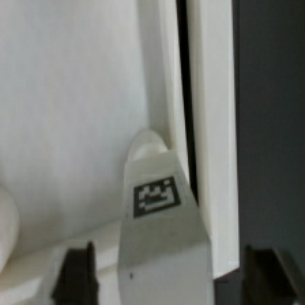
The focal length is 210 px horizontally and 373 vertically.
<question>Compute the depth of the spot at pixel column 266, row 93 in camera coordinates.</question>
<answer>17.7 cm.</answer>
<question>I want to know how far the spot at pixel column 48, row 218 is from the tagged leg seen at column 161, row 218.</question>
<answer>11.2 cm.</answer>
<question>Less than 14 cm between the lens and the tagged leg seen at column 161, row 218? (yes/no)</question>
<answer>Yes.</answer>
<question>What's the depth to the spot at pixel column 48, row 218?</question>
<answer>16.3 cm.</answer>
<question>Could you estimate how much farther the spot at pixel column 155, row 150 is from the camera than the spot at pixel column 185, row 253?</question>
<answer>7.1 cm.</answer>
